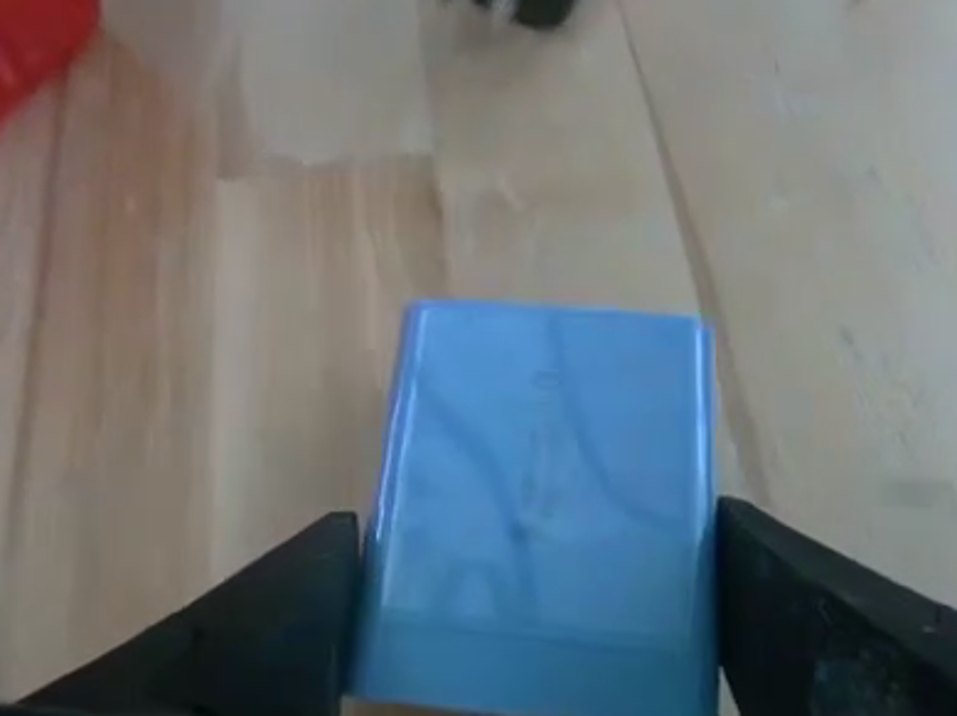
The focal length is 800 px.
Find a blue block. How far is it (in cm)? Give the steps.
Position in the image: (535, 510)
Endpoints: (376, 498), (714, 530)
Span in pixels = sqrt((714 - 376)^2 + (530 - 498)^2) = 340 px
True span: about 4.3 cm
Depth = focal length * true span / span in pixels = 800 * 4.3 / 340 = 10.1 cm
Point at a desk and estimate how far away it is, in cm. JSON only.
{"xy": [904, 276], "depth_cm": 14.1}
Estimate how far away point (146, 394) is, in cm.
14.0
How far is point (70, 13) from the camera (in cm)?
16.2
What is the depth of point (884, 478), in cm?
12.7
